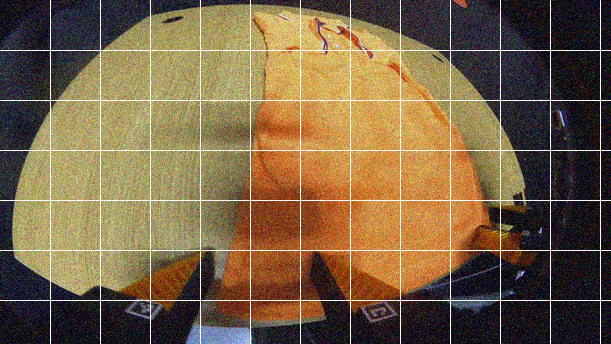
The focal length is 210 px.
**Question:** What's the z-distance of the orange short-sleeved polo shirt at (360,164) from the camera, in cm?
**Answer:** 19.6 centimeters

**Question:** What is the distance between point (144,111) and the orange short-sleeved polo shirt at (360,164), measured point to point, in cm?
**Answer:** 24.7 centimeters

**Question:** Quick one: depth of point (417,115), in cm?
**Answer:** 26.0 centimeters

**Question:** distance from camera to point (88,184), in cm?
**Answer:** 12.0 centimeters

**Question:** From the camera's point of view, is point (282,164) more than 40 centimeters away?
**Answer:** No

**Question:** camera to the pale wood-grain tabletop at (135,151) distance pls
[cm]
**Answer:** 15.2 centimeters

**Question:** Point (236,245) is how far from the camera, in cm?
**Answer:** 14.2 centimeters

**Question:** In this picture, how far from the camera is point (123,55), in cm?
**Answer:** 21.3 centimeters

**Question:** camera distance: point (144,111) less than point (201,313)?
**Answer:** No

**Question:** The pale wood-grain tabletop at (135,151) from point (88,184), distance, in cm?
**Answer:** 7.0 centimeters

